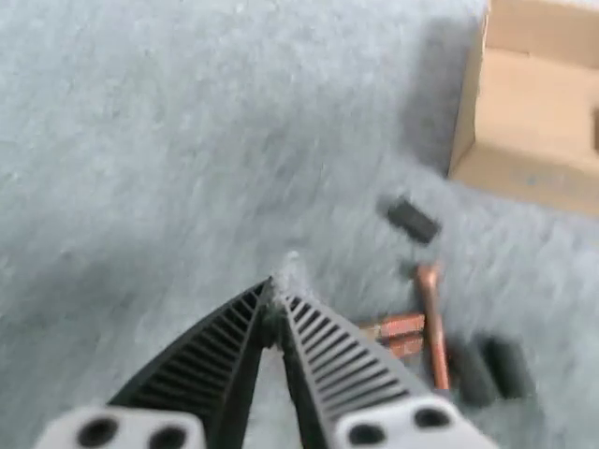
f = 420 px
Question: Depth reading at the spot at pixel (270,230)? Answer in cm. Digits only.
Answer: 27.3

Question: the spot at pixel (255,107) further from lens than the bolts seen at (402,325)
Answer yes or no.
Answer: Yes

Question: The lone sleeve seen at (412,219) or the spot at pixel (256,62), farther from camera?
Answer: spot at pixel (256,62)

